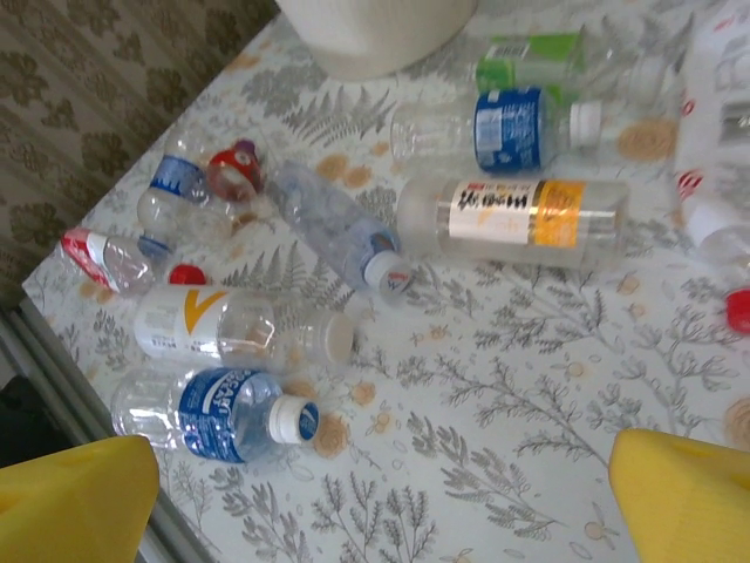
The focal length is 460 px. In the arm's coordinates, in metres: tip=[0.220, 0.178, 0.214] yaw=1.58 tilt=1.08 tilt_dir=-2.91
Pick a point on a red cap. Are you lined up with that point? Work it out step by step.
Red cap: at (185, 275)
Where the gripper would land if lowered vertically: (527, 537)
Gap right in the image ≈ -0.273 m
Gap up in the image ≈ 0.234 m
Image right, in the arm's axes = (cos(yaw), sin(yaw)) = (cos(1.58), sin(1.58)) = (-0.009, 1.000)
Image up, in the arm's axes = (-sin(yaw), cos(yaw)) = (-1.000, -0.009)
Move = gap right · image right + gap up · image up = -0.273 · (-0.009, 1.000) + 0.234 · (-1.000, -0.009) = (-0.232, -0.275) m
Target = tip + move = (0.220, 0.178) + (-0.232, -0.275) = (-0.012, -0.097) m
Distance to move = √((-0.232)² + (-0.275)²) = 0.360 m
Lined up (within 0.02 m)? 0.360 ≥ 0.02, so no
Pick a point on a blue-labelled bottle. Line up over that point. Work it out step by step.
Blue-labelled bottle: at (223, 413)
Where the gripper would land if lowered vertically: (527, 537)
Gap right in the image ≈ -0.170 m
Gap up in the image ≈ 0.075 m
Image right, in the arm's axes = (cos(yaw), sin(yaw)) = (cos(1.58), sin(1.58)) = (-0.009, 1.000)
Image up, in the arm's axes = (-sin(yaw), cos(yaw)) = (-1.000, -0.009)
Move = gap right · image right + gap up · image up = -0.170 · (-0.009, 1.000) + 0.075 · (-1.000, -0.009) = (-0.073, -0.171) m
Target = tip + move = (0.220, 0.178) + (-0.073, -0.171) = (0.147, 0.007) m
Distance to move = √((-0.073)² + (-0.171)²) = 0.186 m
Already lined up (within 0.02 m)? 0.186 ≥ 0.02, so no
